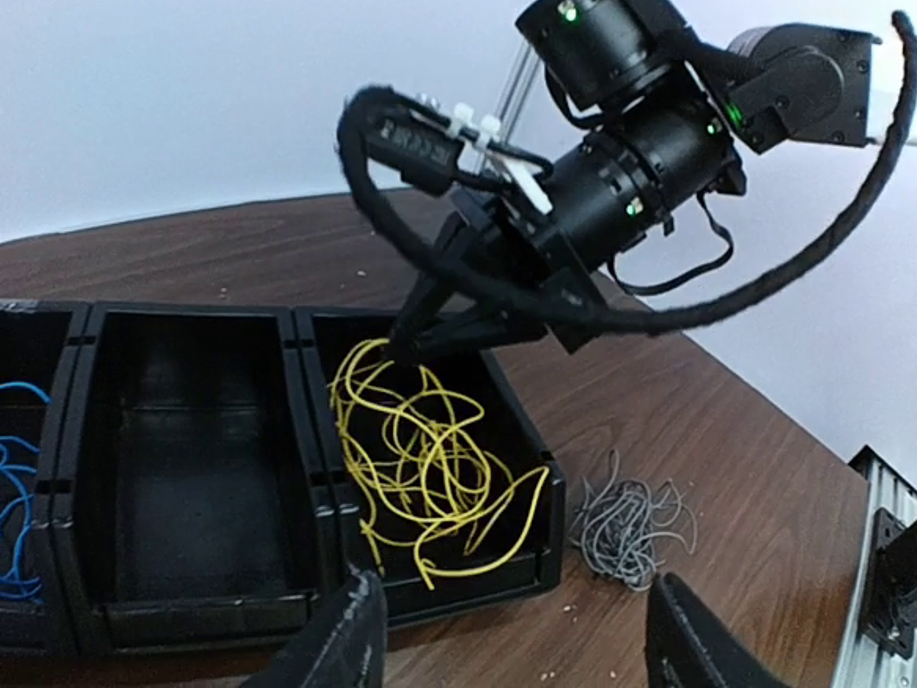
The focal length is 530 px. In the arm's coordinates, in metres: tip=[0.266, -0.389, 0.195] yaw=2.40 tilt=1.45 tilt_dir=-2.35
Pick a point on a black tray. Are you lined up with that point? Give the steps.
Black tray: pixel (194, 526)
Where the gripper would land, going straight down: below the image
Offset right in the image ≈ -0.120 m
Offset up in the image ≈ 0.094 m
Image right, in the arm's axes = (cos(yaw), sin(yaw)) = (cos(2.40), sin(2.40)) = (-0.737, 0.675)
Image up, in the arm's axes = (-sin(yaw), cos(yaw)) = (-0.675, -0.737)
Move = offset right · image right + offset up · image up = -0.120 · (-0.737, 0.675) + 0.094 · (-0.675, -0.737) = (0.025, -0.150) m
Goal = tip + move = (0.266, -0.389) + (0.025, -0.150) = (0.291, -0.539) m
Distance to move = √(0.025² + (-0.150)²) = 0.152 m
Lined up (within 0.02 m)? 0.152 ≥ 0.02, so no
